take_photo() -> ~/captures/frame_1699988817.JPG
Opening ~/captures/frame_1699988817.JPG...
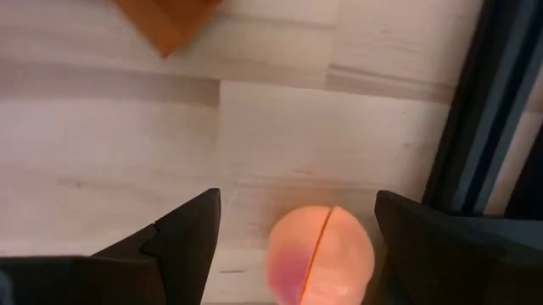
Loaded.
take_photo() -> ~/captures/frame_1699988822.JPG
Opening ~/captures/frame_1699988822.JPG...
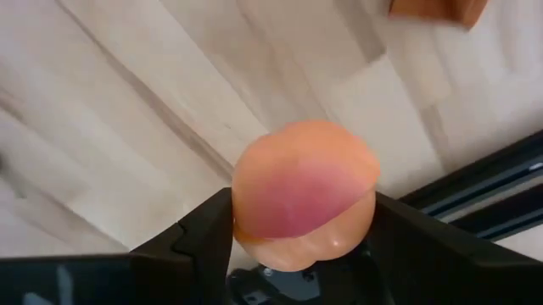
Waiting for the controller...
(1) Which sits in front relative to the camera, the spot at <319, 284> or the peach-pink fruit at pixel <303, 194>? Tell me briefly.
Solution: The peach-pink fruit at pixel <303, 194> is nearer.
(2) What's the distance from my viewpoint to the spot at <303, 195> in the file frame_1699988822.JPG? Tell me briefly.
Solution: Roughly 4in from the viewpoint.
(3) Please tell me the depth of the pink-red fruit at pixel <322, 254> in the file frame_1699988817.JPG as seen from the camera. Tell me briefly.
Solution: The camera is 5in from the pink-red fruit at pixel <322, 254> in the file frame_1699988817.JPG.
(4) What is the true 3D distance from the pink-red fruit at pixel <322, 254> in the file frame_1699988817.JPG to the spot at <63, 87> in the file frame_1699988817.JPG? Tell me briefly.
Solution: Around 6in.
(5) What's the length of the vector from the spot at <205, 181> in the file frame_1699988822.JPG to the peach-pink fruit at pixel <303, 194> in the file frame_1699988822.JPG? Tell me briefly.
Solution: My estimate is 6in.
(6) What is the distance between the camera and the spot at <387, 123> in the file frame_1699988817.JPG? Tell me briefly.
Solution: The spot at <387, 123> in the file frame_1699988817.JPG sits about 6in away.
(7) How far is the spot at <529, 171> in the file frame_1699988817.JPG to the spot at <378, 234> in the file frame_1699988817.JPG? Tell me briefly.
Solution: Straight line: 4in.
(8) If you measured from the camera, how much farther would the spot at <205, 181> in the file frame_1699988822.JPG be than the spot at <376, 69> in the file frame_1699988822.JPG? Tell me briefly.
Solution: 2in behind.
